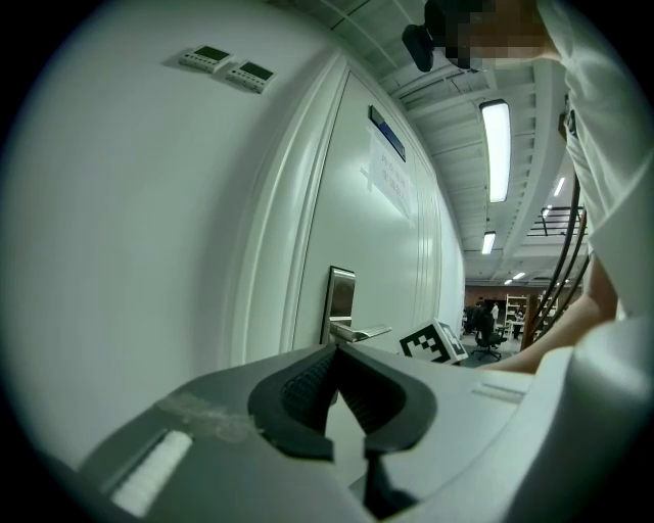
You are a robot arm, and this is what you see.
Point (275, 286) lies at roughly 21.6 centimetres from the camera.
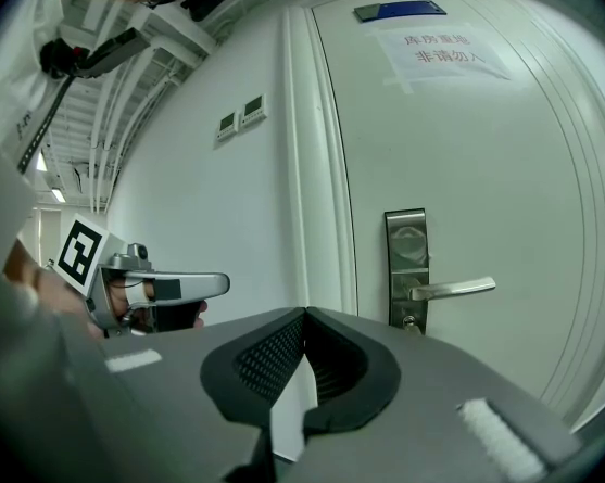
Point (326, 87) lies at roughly 28.1 centimetres from the camera.
